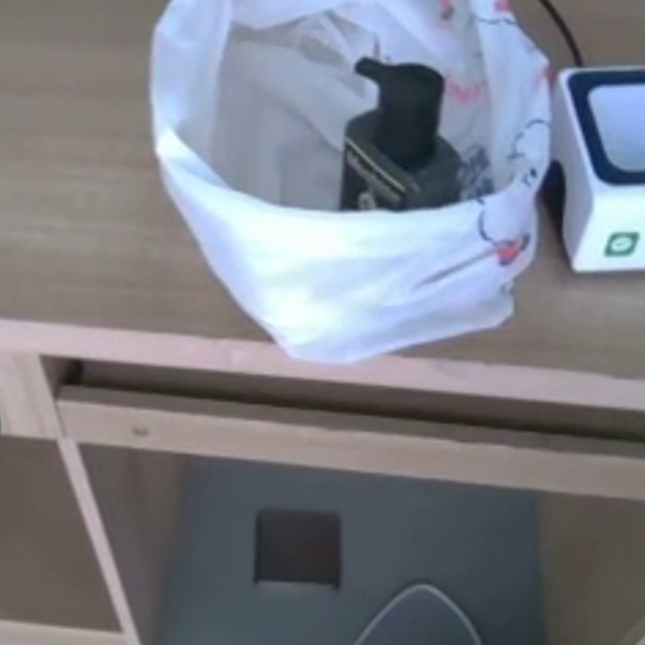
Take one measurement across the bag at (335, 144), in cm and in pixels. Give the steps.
True size ≈ 20.5 cm
Opposite edges: (157, 144), (547, 144)
Apparent size = 547 − 157 = 390 px
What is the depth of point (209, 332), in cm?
51.2
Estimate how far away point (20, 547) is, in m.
1.078
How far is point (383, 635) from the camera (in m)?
1.151
